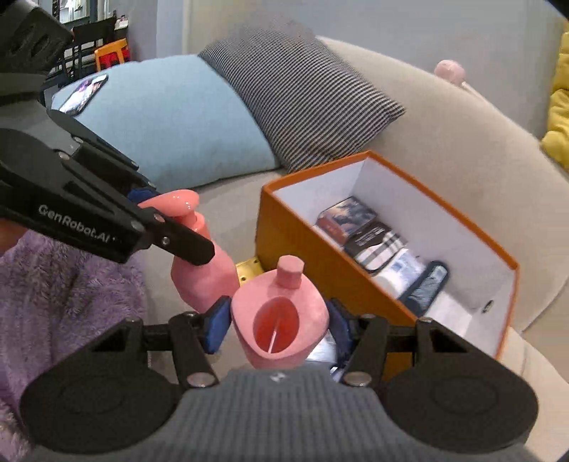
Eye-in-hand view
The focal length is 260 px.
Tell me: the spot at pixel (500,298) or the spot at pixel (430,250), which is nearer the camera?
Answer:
spot at pixel (500,298)
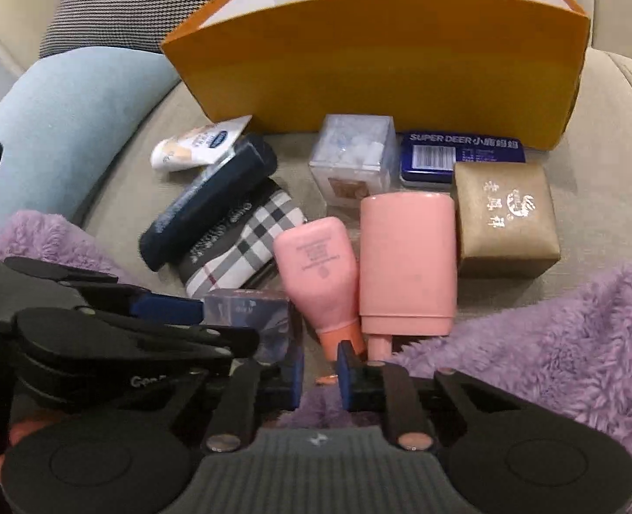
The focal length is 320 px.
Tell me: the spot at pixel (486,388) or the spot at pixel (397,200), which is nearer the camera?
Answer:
spot at pixel (486,388)
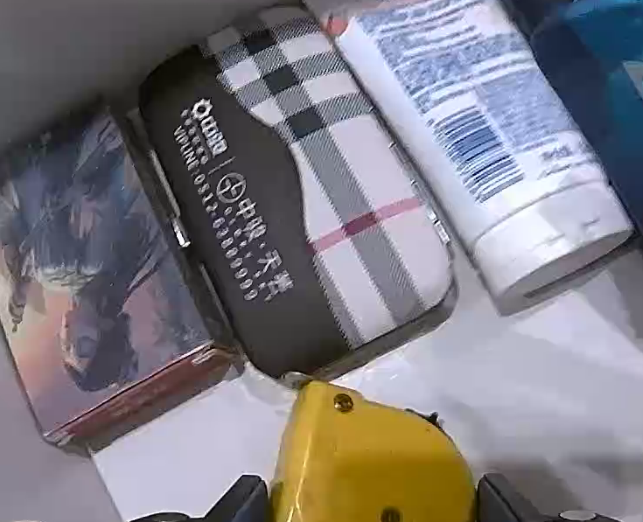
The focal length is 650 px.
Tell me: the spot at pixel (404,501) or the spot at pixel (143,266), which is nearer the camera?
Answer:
spot at pixel (404,501)
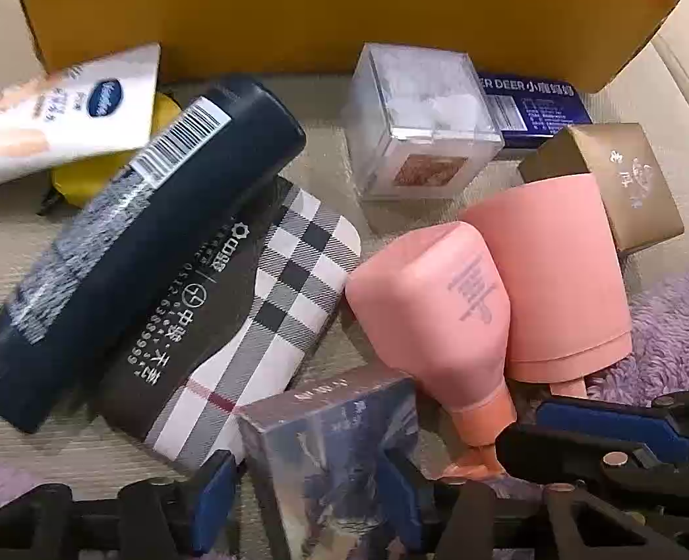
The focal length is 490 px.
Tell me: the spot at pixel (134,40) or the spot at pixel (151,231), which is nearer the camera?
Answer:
spot at pixel (151,231)
